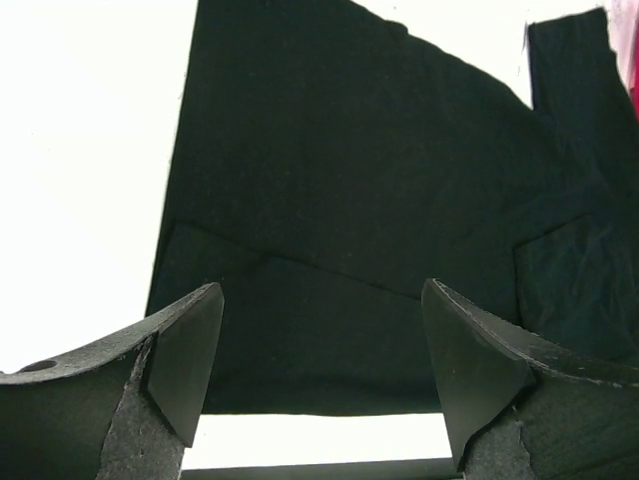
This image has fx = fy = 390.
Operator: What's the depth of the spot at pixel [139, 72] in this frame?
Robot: It's 27.9 cm away.
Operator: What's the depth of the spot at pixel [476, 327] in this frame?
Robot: It's 9.6 cm away.
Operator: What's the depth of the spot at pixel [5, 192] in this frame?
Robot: It's 24.6 cm away.
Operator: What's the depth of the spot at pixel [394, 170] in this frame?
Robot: It's 37.9 cm away.
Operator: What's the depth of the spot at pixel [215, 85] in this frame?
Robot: It's 30.1 cm away.
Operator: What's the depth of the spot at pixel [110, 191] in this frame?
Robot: It's 27.2 cm away.
